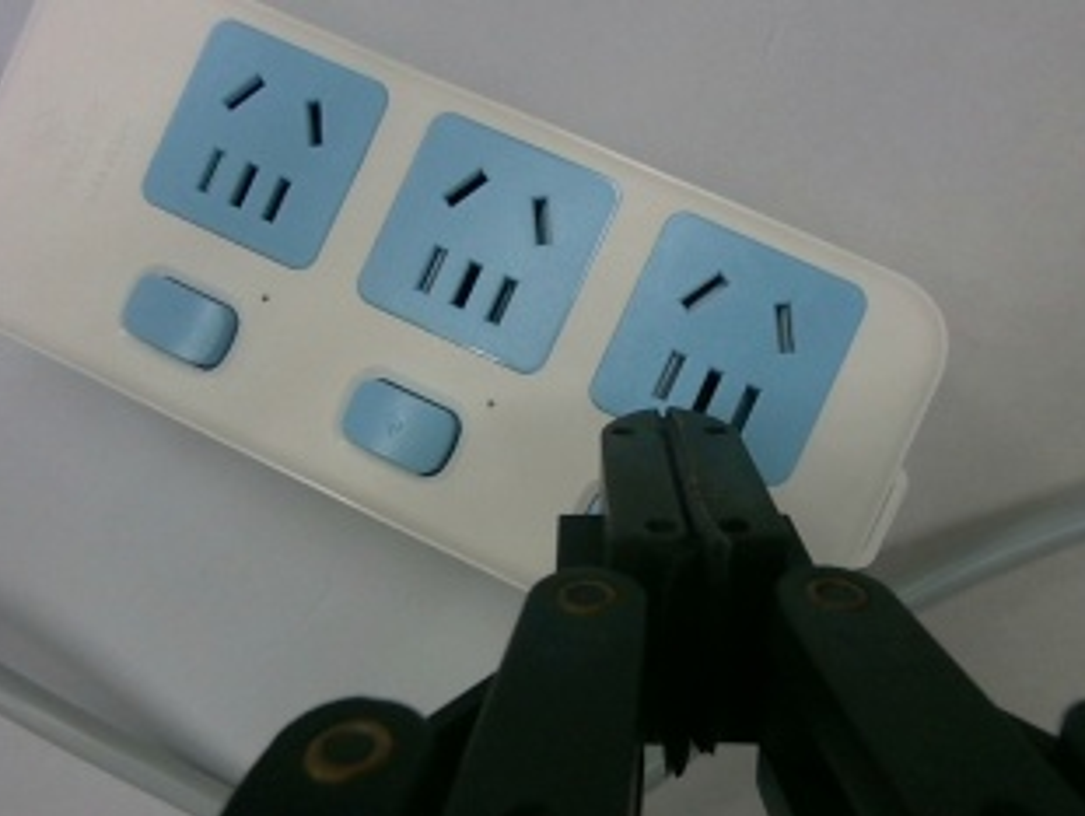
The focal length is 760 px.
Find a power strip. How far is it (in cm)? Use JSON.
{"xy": [386, 299], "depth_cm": 12.2}
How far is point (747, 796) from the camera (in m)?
0.141
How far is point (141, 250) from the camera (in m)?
0.126
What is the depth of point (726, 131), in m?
0.149
